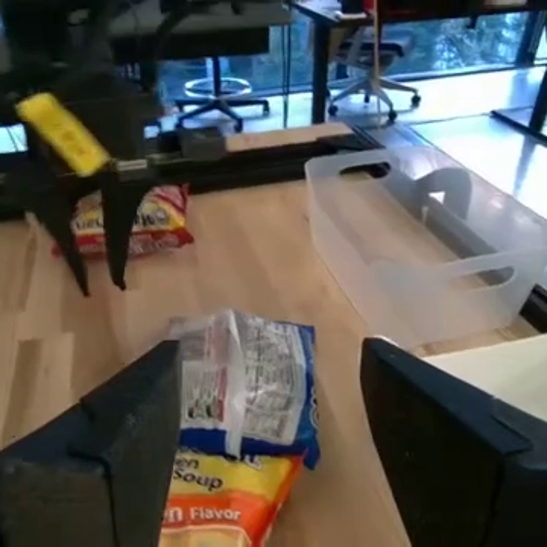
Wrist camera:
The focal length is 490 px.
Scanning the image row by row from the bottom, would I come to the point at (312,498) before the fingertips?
yes
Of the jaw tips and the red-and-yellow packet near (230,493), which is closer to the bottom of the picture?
the red-and-yellow packet near (230,493)
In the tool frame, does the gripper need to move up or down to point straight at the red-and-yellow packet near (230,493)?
down
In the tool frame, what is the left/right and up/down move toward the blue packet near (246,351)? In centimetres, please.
left: 0.1 / down: 10.0
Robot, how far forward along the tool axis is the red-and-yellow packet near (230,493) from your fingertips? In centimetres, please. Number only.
9.5
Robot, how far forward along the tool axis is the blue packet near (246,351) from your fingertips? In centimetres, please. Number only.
17.8
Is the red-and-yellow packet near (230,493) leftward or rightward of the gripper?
left
